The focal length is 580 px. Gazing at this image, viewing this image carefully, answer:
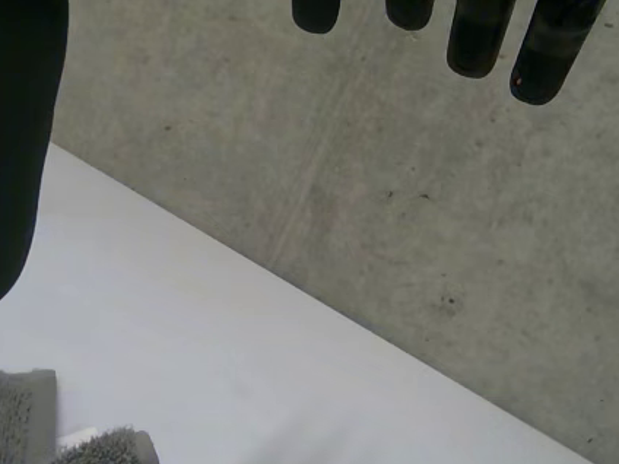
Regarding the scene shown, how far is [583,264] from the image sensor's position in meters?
0.58

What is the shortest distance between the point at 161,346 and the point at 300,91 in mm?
358

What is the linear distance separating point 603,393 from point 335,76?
44.0 centimetres

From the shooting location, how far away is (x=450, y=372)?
2.101ft

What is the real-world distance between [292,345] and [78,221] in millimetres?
270

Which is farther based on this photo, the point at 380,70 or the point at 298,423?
the point at 380,70

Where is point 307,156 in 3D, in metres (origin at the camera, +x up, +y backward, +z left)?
(0.089, -0.685, 0.003)

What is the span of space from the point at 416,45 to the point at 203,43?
27.3 centimetres

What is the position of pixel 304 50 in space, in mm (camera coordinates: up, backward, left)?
(212, -672, 6)

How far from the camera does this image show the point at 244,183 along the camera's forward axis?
720 mm

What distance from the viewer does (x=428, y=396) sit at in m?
0.58

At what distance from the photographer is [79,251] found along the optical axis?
54.7cm

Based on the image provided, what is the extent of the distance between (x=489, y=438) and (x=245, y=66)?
496mm

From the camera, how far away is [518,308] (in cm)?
60.7

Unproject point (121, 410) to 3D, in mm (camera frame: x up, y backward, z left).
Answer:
(-116, -368, 121)

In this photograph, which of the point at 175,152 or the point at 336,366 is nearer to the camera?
the point at 336,366

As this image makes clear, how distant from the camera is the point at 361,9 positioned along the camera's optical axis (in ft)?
2.10

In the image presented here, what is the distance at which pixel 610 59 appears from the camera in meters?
0.55

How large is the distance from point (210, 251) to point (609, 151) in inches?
17.35

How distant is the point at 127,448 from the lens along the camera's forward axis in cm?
21.3

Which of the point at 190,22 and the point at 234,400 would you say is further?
the point at 190,22
